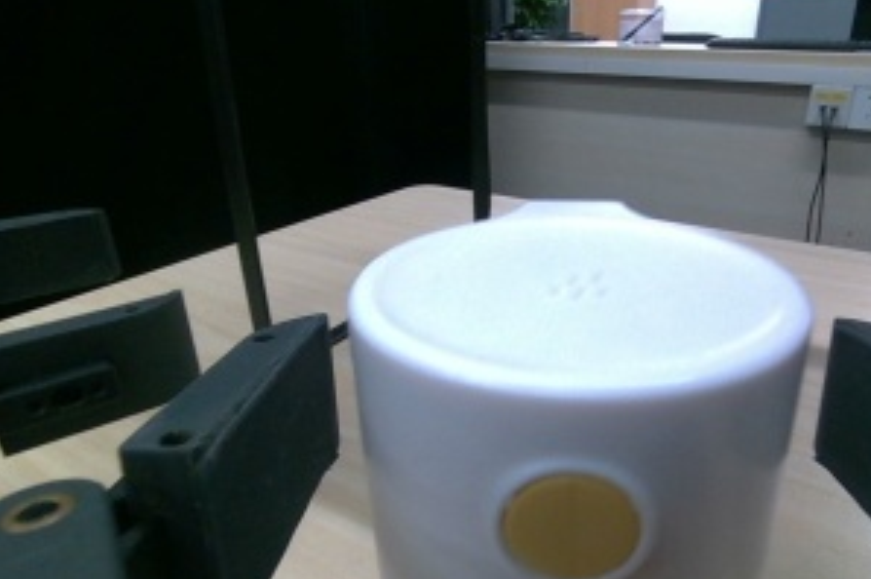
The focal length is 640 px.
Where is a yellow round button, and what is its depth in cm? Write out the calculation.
Position in the image: (571, 527)
Opposite edges: (501, 527), (638, 527)
Size in the image = 638 - 501 = 137 px
Physical size ≈ 1.5 cm
Distance from the camera = focal length × physical size / size in the image = 640 × 1.5 / 137 = 7.0 cm
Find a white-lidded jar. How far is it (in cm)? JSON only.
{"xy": [580, 334], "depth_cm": 7.2}
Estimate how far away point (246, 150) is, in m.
1.39
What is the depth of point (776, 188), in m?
1.47
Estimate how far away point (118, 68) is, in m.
1.14
